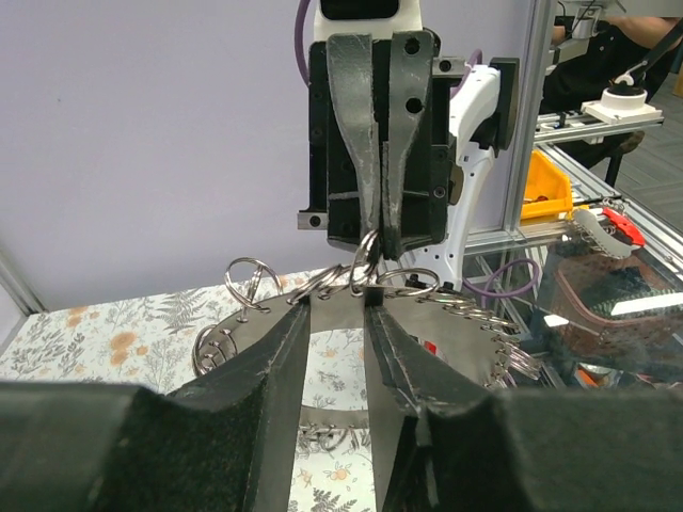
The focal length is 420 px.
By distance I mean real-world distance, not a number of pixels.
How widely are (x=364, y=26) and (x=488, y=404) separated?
0.221 m

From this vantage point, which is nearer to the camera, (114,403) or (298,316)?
(114,403)

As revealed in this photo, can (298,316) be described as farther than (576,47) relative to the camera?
No

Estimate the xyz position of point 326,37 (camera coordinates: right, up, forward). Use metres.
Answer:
(-0.009, 0.114, 0.210)

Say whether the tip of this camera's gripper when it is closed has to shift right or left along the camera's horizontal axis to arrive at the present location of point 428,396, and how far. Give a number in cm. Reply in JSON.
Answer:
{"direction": "right", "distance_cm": 1.8}

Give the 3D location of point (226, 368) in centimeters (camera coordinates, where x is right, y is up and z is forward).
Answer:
(-2.5, -2.3, 8.8)

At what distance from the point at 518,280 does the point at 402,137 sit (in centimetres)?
68.7

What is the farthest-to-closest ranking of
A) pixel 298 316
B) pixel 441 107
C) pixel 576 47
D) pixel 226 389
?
pixel 576 47, pixel 441 107, pixel 298 316, pixel 226 389

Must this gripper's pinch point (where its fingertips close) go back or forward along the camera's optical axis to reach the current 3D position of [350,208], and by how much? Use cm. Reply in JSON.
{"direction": "forward", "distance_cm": 5.2}

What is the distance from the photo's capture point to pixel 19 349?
0.756 metres

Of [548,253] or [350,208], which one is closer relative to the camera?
[350,208]

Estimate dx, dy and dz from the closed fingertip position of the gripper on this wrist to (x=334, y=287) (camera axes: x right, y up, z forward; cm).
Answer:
(0.1, 1.0, -0.6)

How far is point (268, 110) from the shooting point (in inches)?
27.85

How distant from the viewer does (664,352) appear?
60.8 cm

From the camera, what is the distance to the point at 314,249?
0.881 meters

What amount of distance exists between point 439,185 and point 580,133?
1291 millimetres

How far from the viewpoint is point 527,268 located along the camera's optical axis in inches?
31.49

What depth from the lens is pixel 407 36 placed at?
0.620 ft

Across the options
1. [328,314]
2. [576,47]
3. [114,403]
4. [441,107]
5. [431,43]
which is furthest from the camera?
[576,47]

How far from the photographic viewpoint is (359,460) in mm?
524

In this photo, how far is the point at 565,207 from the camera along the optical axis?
35.04 inches

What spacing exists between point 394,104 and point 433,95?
50 millimetres

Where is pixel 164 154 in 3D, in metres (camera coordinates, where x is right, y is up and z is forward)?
(-0.317, 0.191, 0.730)

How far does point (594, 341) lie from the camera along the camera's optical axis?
63.8 centimetres

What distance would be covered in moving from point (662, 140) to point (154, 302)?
3798 mm

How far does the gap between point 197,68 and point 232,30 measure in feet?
0.269

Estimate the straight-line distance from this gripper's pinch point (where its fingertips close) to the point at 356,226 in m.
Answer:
0.063
